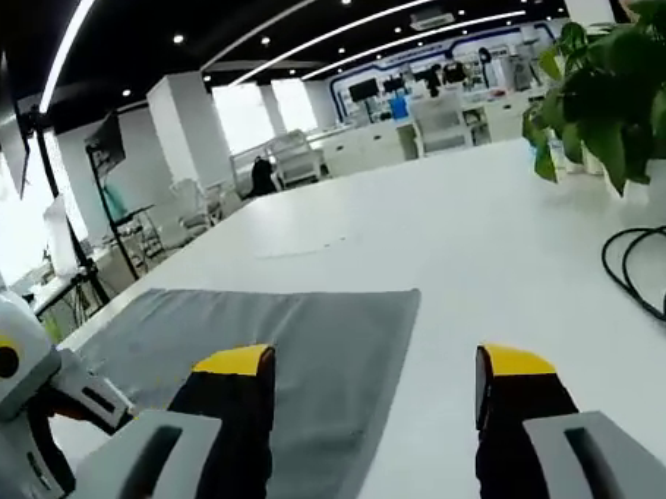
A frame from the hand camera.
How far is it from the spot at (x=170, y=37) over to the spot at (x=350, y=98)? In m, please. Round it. 3.62 m
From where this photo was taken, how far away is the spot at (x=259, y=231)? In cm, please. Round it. 87 cm
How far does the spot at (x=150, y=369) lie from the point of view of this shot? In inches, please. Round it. 16 in
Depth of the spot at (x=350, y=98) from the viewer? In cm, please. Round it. 550 cm
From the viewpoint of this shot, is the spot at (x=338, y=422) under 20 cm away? No
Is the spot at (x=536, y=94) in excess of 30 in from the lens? Yes
